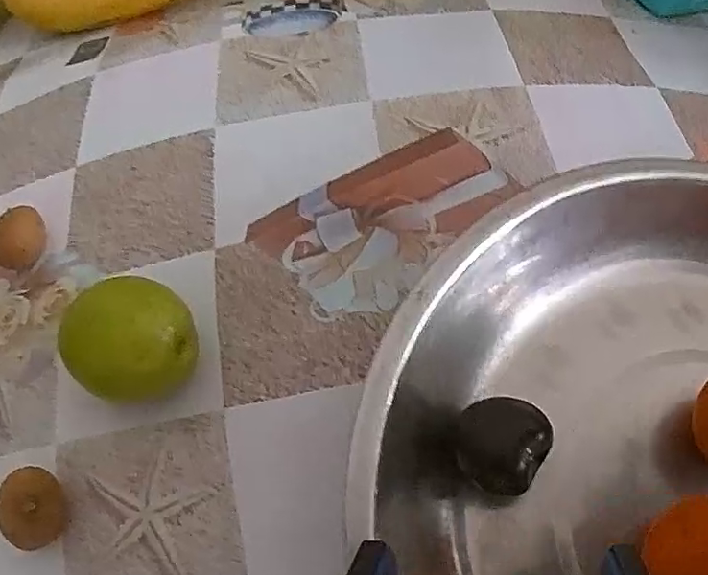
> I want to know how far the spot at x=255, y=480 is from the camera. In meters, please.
0.175
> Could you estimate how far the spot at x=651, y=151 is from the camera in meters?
0.225
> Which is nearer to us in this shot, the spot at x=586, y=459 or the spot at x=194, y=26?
spot at x=586, y=459
